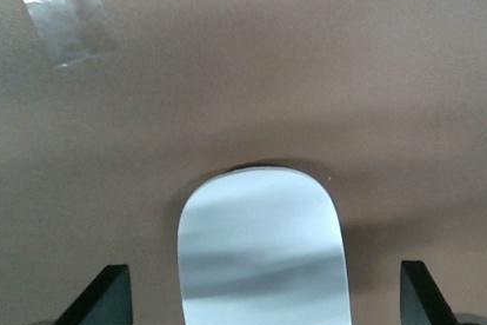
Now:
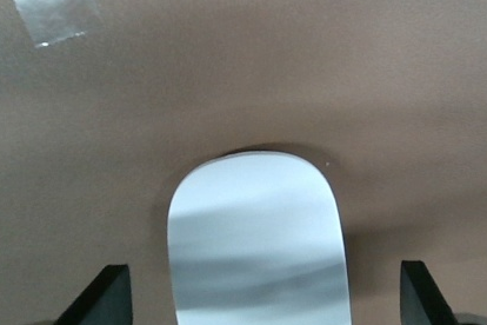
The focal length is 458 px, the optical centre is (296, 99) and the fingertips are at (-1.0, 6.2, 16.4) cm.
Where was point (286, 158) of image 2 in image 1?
[289, 173]
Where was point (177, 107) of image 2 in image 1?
[186, 124]
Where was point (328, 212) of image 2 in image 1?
[329, 222]
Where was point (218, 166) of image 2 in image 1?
[224, 181]
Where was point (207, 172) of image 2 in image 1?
[214, 186]
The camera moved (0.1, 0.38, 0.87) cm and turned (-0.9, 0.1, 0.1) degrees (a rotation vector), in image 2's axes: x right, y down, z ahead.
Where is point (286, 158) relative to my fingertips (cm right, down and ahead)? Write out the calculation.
Match in image 1: (289, 173)
Lens distortion: small
Without the rotation = (289, 173) rotated by (0.9, -0.1, -0.1) degrees = (288, 166)
Shift in y = 166 - 158 = 8 px, too small to triangulate
Estimated depth ≈ 15.0 cm
Right of the camera = (x - centre x) × depth / focal length = (286 - 296) × 15.0 / 458 = -0.3 cm
Down from the camera = (y - centre y) × depth / focal length = (158 - 99) × 15.0 / 458 = 1.9 cm
From the fingertips = (right, down, depth) - fingertips = (-0.3, 1.9, 15.0) - (-1.0, 6.2, 16.4) = (0.7, -4.3, -1.4) cm
Would the fingertips close on that exact spot? no
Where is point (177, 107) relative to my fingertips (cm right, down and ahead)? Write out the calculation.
Match in image 1: (186, 124)
Lens distortion: small
Without the rotation = (186, 124) rotated by (0.9, -0.1, -0.1) degrees = (185, 117)
Shift in y = 117 - 107 = 10 px
Pixels from centre = 117 - 99 = 18 px
Depth = (focal length × move down - pixels from centre × move ahead) / shift = (458 × 0.38 - 18 × 0.87) / 10 = (174.04 - 15.66) / 10 = 158.38 / 10 = 15.8 cm
Right of the camera = (x - centre x) × depth / focal length = (177 - 296) × 15.8 / 458 = -4.1 cm
Down from the camera = (y - centre y) × depth / focal length = (107 - 99) × 15.8 / 458 = 0.3 cm
From the fingertips = (right, down, depth) - fingertips = (-4.1, 0.3, 15.8) - (-1.0, 6.2, 16.4) = (-3.1, -5.9, -0.6) cm
Would the fingertips close on that exact spot? no
